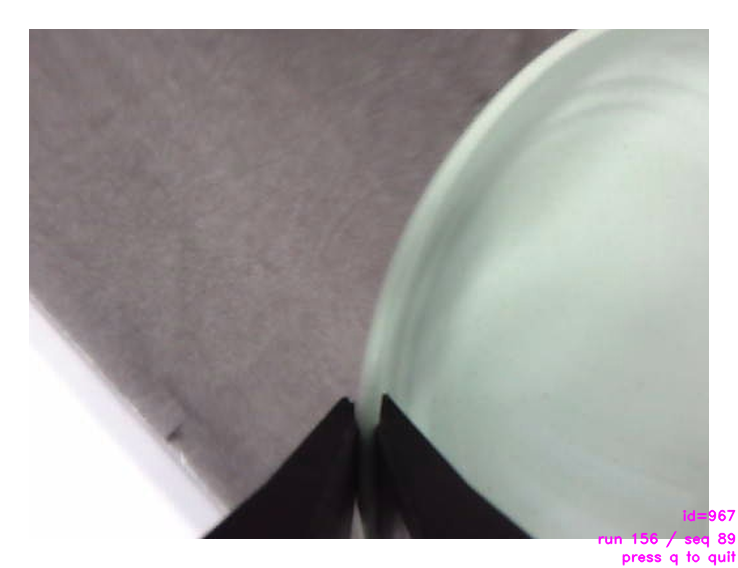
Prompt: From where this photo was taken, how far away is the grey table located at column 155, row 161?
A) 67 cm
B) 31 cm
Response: B) 31 cm

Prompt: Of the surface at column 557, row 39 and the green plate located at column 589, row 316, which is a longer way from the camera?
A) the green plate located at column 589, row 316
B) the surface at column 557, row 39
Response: B) the surface at column 557, row 39

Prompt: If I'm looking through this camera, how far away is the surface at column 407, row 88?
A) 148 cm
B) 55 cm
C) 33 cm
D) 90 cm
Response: C) 33 cm

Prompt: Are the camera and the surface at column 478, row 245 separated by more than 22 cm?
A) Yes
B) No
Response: B) No

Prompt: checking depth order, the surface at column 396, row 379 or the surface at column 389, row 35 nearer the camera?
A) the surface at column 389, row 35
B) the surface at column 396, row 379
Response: B) the surface at column 396, row 379

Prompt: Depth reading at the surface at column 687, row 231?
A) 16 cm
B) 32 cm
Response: A) 16 cm

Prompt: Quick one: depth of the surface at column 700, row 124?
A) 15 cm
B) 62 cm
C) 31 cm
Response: A) 15 cm

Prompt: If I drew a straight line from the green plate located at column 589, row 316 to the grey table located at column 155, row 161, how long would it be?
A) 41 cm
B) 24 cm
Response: B) 24 cm

